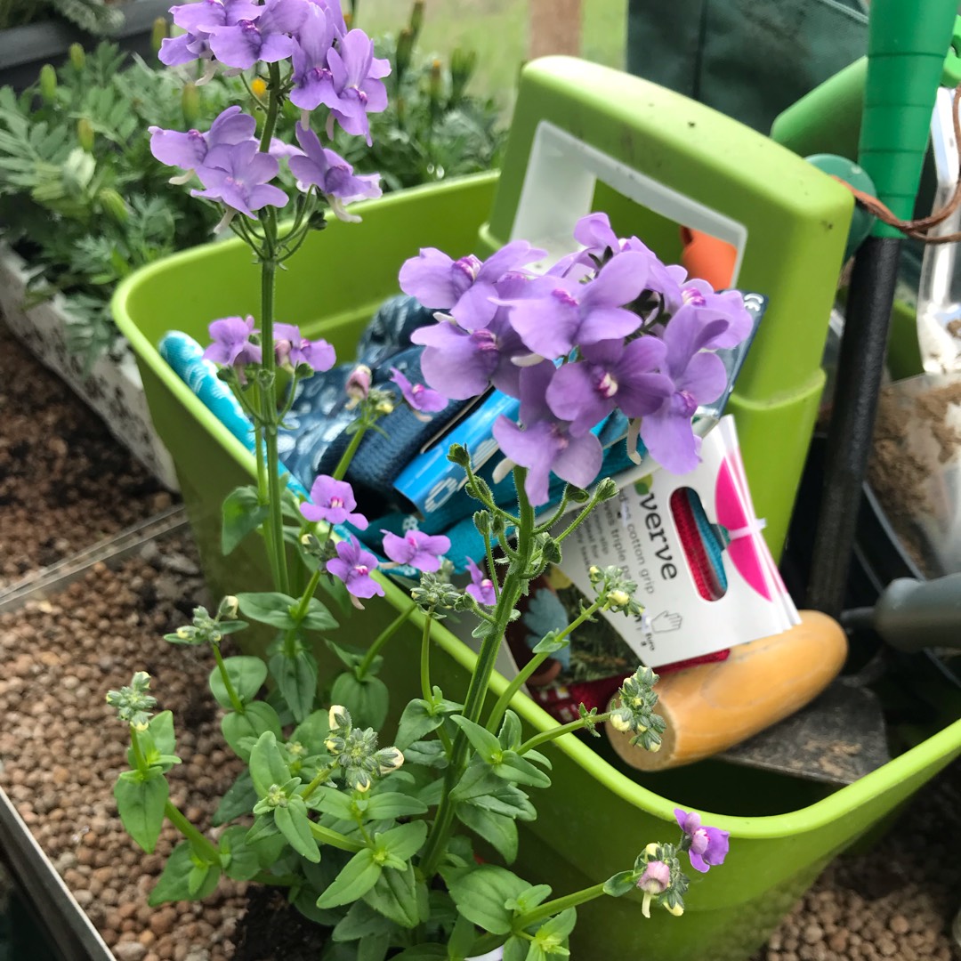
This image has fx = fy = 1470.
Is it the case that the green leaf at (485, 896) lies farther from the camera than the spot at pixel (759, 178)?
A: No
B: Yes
A: No
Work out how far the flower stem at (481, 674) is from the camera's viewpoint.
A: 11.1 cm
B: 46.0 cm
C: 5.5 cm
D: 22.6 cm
B: 46.0 cm
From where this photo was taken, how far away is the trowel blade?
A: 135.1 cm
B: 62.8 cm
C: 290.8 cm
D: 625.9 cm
B: 62.8 cm
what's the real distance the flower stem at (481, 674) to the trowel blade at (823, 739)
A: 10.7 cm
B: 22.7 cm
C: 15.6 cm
B: 22.7 cm
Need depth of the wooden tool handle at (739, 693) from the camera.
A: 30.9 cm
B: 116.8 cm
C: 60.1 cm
C: 60.1 cm
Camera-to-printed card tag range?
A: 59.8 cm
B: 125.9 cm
A: 59.8 cm
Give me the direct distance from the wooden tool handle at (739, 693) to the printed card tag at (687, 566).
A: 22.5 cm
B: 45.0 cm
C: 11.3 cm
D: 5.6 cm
D: 5.6 cm
